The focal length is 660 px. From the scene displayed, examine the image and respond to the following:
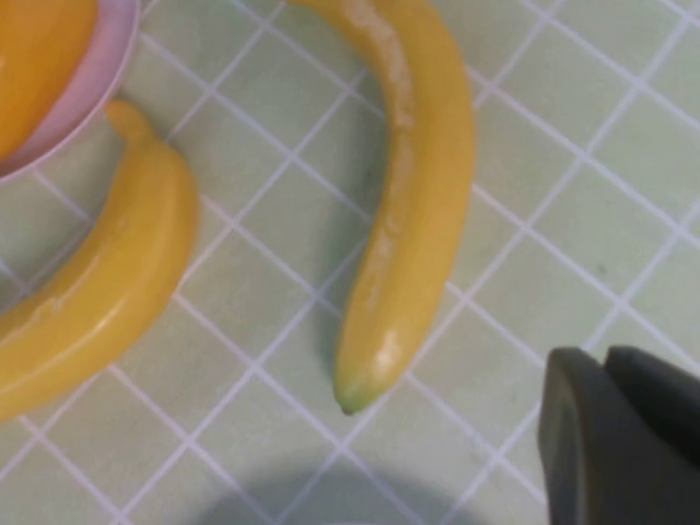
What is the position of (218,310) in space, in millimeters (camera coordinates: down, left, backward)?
(15, 57, -294)

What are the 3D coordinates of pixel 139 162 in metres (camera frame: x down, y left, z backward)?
(-0.047, 0.085, -0.272)

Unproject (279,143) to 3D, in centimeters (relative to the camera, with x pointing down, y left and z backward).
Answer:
(-6.1, 3.2, -30.7)

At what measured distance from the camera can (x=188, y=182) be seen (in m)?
0.280

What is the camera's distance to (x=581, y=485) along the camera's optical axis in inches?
3.04

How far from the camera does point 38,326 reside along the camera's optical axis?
9.78 inches

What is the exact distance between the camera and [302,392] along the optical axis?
286mm

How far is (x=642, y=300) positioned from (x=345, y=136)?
0.490 ft

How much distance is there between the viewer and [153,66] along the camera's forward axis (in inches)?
12.33

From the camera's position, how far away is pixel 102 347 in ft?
0.830

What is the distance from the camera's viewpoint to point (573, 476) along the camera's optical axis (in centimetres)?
8.0

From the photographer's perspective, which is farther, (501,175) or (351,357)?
(501,175)

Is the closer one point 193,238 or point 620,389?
point 620,389

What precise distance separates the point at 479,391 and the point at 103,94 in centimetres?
21.6

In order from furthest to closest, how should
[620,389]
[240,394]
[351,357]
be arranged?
[240,394], [351,357], [620,389]

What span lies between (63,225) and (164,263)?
0.246ft

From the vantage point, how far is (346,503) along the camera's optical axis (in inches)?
10.84

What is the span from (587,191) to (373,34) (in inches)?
4.59

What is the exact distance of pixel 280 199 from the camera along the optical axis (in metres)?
0.302

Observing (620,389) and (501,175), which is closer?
(620,389)

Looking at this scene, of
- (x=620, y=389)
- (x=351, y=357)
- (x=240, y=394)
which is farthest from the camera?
(x=240, y=394)

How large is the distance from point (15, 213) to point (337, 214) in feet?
0.480

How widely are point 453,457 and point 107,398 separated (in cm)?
15.0
